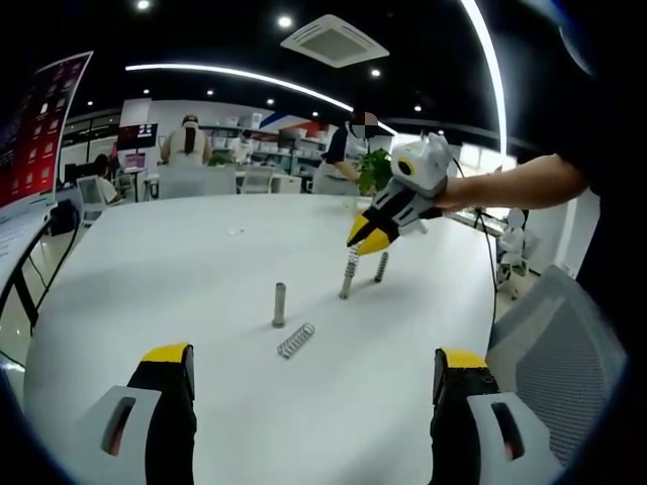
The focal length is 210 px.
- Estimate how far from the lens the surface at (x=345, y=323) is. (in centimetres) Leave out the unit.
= 26.9
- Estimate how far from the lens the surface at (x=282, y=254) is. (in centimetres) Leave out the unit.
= 44.8
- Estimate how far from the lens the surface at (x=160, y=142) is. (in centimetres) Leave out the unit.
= 331.7
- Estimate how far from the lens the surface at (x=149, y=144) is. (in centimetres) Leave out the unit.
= 203.4
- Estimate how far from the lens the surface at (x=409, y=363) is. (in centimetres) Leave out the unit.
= 20.9
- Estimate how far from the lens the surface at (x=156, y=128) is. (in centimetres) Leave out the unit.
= 201.0
